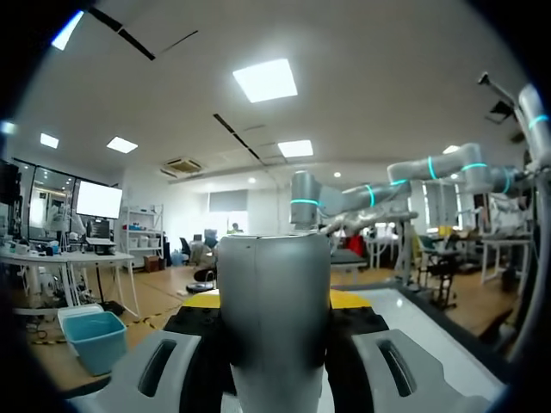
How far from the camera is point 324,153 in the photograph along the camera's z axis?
142.06 inches

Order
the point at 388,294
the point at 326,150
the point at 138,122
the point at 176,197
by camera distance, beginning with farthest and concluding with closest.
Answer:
the point at 176,197, the point at 326,150, the point at 138,122, the point at 388,294

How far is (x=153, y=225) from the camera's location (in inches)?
161.22

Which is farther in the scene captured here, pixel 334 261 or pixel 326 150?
pixel 326 150

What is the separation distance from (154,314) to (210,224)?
3.900 meters

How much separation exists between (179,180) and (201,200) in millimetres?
1196

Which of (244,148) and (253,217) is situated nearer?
(244,148)

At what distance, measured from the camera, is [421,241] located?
2.039 m

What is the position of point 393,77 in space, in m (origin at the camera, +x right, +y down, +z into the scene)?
(1.282, -1.540, 1.325)

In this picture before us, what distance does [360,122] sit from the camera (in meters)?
2.399

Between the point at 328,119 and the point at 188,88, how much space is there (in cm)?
199.0

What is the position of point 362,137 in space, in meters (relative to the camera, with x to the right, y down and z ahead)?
(1.463, -1.346, 2.814)

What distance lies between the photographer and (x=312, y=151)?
11.362 ft

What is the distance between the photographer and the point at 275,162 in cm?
410.7

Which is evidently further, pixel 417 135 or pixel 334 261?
pixel 417 135

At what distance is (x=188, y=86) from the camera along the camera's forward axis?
5.084 ft

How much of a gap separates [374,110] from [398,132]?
0.848 m

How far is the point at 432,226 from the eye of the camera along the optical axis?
3471 millimetres

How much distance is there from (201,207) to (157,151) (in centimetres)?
286.3

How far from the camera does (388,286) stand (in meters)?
0.659

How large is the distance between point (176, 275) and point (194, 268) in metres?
1.038

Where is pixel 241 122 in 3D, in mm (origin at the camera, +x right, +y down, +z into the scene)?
(-576, -1363, 2475)

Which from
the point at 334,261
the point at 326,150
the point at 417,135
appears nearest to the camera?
the point at 334,261
